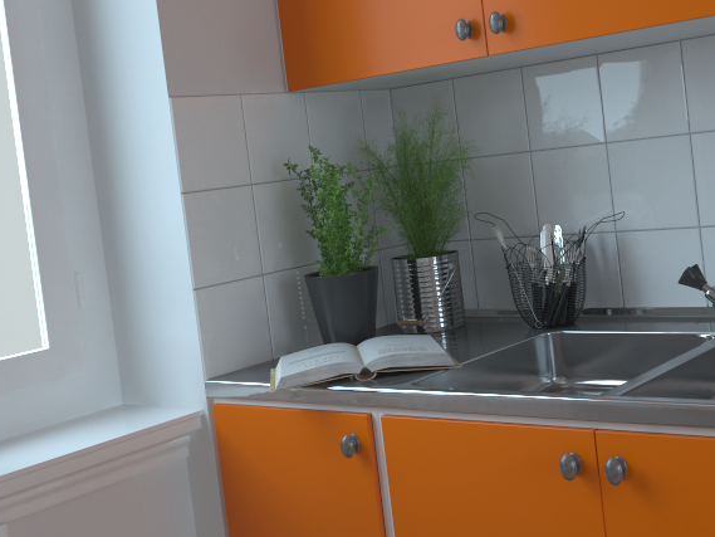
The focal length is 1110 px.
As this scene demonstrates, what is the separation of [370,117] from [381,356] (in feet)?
2.56

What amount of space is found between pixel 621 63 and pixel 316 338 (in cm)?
87

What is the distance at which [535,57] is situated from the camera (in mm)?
2176

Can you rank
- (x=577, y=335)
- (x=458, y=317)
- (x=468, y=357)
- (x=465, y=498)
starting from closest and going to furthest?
1. (x=465, y=498)
2. (x=468, y=357)
3. (x=577, y=335)
4. (x=458, y=317)

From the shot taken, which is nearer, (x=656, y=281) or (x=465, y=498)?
(x=465, y=498)

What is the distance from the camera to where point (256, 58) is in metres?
2.32

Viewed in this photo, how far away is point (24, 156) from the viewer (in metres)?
2.18

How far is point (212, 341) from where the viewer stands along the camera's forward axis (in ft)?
7.23

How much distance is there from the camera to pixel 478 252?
2.54 metres

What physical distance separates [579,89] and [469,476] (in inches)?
36.1

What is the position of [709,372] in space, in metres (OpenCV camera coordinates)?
(0.61, 0.18, 1.91)

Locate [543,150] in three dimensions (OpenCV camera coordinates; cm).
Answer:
(40, -26, 239)

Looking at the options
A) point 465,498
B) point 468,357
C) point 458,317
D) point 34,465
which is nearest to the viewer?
point 465,498

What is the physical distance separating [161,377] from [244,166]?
457mm

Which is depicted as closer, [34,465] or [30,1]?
[34,465]

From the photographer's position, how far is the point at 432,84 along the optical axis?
2.55 meters

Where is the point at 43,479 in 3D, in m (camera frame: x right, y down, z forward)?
(-0.53, 0.36, 1.95)

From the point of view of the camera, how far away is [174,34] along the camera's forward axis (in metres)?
2.15

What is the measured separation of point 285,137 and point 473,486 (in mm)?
914

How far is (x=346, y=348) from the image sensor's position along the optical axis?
2.12 m

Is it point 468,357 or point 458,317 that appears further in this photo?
point 458,317

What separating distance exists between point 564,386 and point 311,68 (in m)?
0.83

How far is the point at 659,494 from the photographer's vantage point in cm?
158
